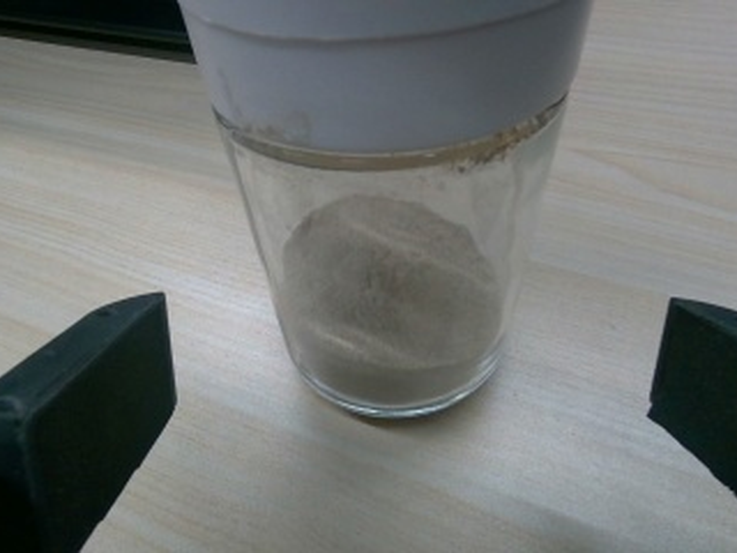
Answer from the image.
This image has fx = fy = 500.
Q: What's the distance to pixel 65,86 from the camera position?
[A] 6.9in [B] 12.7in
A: B
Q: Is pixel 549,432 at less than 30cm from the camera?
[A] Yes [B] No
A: A
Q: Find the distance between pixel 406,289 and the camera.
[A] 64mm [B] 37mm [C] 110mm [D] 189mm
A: C
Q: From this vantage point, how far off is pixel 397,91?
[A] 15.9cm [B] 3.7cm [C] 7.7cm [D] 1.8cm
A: C
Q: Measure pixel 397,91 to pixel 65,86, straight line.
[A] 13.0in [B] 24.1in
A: A
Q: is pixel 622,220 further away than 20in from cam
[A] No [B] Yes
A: A
